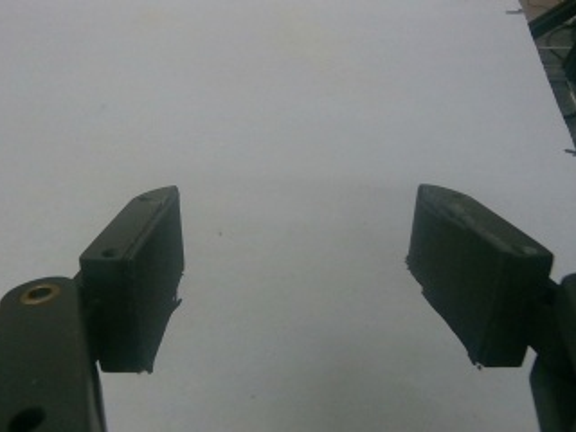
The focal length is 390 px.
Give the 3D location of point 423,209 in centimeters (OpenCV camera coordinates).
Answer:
(2.8, -0.1, 8.1)

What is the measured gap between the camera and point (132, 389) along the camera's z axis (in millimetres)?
132

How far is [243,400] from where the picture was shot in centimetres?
13.0

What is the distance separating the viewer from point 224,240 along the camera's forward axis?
16.4 cm

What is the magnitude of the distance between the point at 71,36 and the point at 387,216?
0.25m

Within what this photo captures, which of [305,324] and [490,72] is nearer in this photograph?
[305,324]

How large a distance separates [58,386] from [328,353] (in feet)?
0.35

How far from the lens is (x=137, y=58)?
242 mm

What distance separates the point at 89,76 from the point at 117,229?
0.21 metres

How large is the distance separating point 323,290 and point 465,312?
8.5 centimetres

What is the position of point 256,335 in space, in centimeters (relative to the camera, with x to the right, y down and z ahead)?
(-1.2, 4.4, 14.2)

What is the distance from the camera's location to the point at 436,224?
76 millimetres

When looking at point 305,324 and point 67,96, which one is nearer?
point 305,324

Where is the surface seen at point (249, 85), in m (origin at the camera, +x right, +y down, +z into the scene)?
(-0.022, -0.074, 0.222)

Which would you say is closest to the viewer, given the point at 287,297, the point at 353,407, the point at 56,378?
the point at 56,378

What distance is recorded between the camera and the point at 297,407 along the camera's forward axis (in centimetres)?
12.8

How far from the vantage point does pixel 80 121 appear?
0.691ft

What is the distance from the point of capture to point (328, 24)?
0.25 meters

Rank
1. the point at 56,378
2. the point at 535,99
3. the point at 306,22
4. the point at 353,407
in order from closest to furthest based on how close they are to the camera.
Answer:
the point at 56,378 → the point at 353,407 → the point at 535,99 → the point at 306,22

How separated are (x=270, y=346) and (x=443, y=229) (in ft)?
0.28

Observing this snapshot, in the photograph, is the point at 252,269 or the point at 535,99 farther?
the point at 535,99

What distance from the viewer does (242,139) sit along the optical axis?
0.20 metres

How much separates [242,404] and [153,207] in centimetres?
8.3
